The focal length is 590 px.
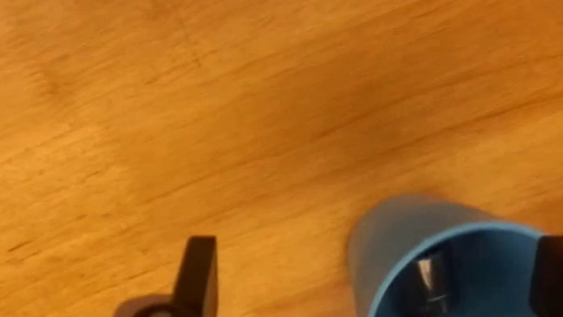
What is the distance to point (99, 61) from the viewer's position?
0.832ft

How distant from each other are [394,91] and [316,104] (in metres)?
0.03

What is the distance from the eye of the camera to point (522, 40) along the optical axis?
26.0cm

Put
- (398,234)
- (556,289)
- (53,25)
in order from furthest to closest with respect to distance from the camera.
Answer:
1. (53,25)
2. (398,234)
3. (556,289)

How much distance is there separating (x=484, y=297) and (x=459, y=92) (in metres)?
0.09

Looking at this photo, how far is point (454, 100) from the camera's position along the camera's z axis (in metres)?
0.26

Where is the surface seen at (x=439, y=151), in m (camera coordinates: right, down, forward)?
(0.070, -0.003, 0.265)

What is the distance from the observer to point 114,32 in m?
0.25

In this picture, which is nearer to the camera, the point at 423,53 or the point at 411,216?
the point at 411,216

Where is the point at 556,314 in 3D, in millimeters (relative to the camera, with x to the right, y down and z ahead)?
(69, 40, 149)

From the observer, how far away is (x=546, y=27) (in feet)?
0.85

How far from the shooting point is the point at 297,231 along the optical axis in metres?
0.27

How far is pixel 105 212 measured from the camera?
262 mm

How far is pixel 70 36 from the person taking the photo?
0.825ft

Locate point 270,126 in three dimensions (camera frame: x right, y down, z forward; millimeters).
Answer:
(-5, -14, 261)

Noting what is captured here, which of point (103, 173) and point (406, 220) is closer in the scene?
point (406, 220)

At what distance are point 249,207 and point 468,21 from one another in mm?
124

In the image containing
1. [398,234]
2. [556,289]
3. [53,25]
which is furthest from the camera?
[53,25]

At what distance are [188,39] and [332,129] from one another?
0.07 metres

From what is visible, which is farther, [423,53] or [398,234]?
[423,53]

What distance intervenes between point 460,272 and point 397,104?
7.9cm

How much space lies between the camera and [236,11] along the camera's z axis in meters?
0.25

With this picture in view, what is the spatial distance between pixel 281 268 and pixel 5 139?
5.25 inches
